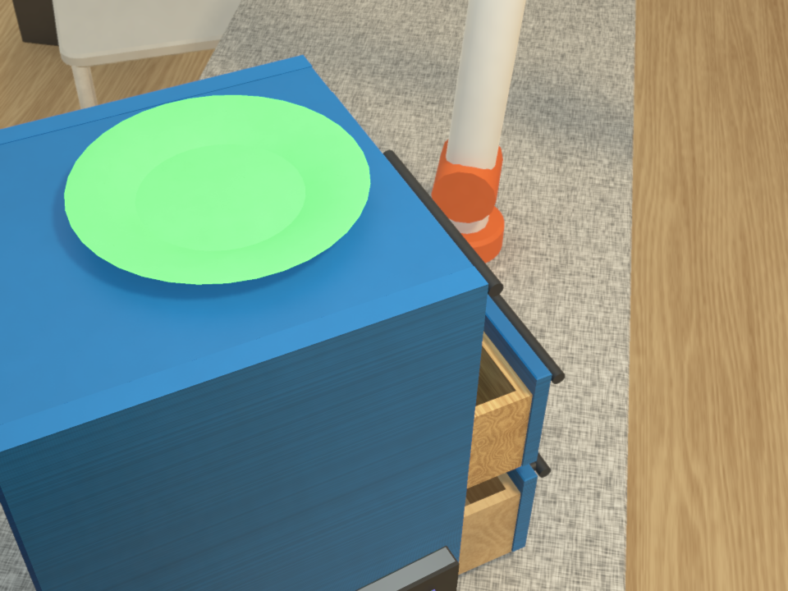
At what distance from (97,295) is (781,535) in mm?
1579

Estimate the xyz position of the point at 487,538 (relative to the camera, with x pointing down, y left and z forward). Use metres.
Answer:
(0.188, -0.072, 0.841)

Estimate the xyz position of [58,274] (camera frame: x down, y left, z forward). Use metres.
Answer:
(-0.011, 0.184, 0.593)

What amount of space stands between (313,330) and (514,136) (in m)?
0.80

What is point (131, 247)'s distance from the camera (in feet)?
1.95

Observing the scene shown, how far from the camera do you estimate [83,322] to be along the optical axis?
1.862 feet

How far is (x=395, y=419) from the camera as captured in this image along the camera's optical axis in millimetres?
635

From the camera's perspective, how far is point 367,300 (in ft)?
1.91

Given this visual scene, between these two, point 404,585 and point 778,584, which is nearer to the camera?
point 404,585

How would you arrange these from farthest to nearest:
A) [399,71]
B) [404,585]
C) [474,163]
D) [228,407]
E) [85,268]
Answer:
[399,71] > [474,163] > [85,268] > [228,407] > [404,585]

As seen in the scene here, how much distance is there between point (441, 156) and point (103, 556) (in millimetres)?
625

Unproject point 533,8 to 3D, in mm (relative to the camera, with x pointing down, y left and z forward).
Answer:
(-406, -197, 1532)

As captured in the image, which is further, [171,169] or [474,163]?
[474,163]

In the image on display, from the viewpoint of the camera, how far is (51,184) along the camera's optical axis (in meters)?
0.65

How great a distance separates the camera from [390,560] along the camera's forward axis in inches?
29.12

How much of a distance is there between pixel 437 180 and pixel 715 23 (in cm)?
230.1

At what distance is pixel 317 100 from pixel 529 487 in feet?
1.07

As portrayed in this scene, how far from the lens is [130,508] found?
0.58 meters

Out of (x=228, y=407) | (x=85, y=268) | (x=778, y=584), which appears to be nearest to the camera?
(x=228, y=407)

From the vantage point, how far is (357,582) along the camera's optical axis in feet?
2.42

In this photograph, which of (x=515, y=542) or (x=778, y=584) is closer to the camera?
(x=515, y=542)

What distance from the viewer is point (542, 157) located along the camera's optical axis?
50.45 inches

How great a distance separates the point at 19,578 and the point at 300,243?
0.45 meters
